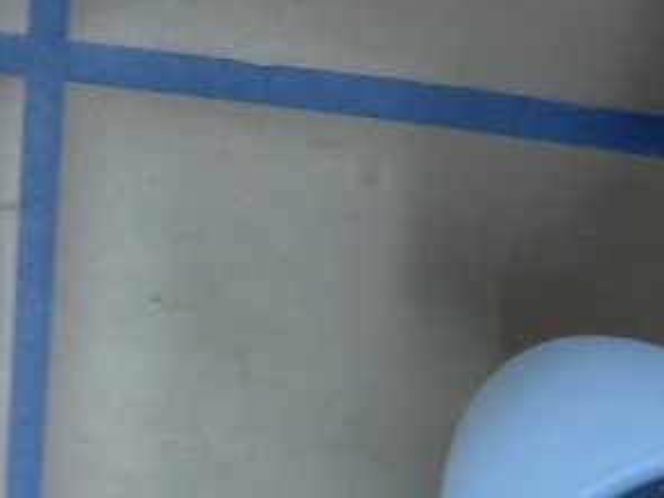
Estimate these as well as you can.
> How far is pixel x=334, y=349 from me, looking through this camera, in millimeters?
About 272 mm.
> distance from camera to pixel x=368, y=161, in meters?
Around 0.260 m.
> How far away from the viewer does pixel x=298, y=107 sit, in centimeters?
Maybe 25.8 cm.
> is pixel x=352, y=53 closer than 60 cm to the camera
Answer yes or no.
yes
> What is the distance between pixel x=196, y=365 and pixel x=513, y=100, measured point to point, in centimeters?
~10.6 cm
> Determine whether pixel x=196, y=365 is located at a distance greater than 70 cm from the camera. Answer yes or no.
no
